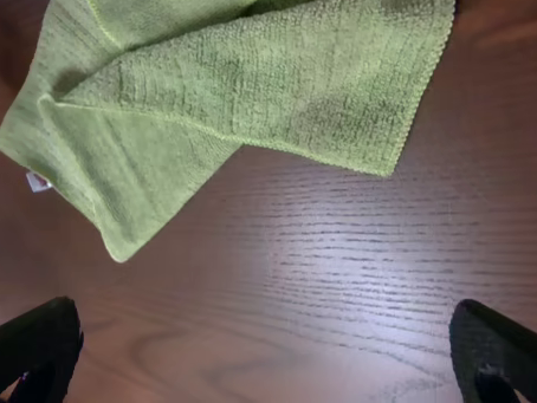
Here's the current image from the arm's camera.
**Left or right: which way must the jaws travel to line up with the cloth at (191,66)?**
Left.

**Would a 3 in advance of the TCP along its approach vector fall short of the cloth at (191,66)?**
Yes.

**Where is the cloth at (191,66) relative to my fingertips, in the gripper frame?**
Left by 1.6 in, up by 1.7 in and forward by 5.9 in.

